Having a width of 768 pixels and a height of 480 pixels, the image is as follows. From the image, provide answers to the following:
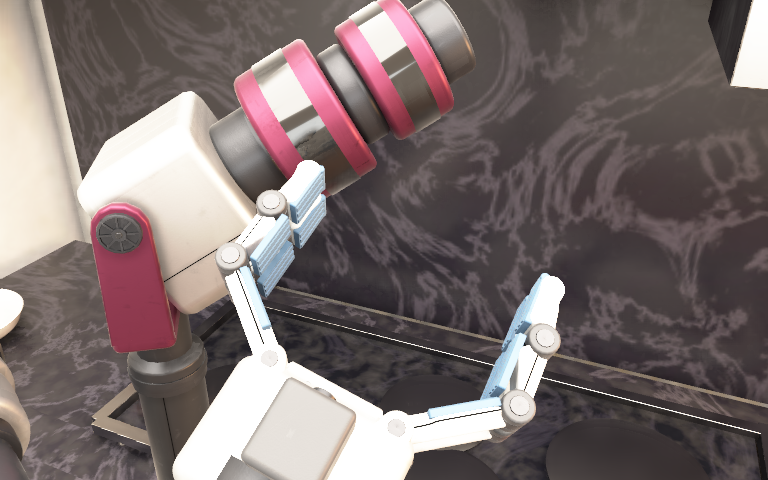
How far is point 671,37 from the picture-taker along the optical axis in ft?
3.746

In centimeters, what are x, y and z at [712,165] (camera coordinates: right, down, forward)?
(63.7, -14.4, 120.6)

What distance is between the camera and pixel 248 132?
40.3 centimetres

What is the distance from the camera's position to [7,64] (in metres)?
1.860

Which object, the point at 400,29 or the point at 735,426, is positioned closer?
the point at 400,29

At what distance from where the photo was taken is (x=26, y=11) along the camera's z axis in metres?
1.884

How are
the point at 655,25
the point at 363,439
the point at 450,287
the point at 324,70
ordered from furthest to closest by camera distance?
the point at 450,287, the point at 655,25, the point at 324,70, the point at 363,439

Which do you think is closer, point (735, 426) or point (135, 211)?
point (135, 211)

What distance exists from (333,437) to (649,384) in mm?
1369

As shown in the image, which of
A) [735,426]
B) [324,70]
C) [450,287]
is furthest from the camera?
[450,287]

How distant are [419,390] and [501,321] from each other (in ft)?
1.037

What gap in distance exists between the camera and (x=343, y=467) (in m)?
0.249

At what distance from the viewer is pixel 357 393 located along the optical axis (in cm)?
135.2

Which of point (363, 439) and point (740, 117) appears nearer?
point (363, 439)

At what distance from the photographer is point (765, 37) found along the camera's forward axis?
567 millimetres

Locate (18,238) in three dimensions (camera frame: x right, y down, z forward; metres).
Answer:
(-1.176, -0.005, 2.002)

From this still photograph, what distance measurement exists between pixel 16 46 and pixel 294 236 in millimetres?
1956

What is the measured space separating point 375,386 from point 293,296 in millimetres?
468

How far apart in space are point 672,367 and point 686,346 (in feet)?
0.215

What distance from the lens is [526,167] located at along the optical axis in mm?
1353

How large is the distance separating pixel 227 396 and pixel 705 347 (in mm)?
1361

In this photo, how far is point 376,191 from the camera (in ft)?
5.006

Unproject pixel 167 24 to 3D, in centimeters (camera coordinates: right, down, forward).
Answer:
(-54.1, -53.9, 155.7)
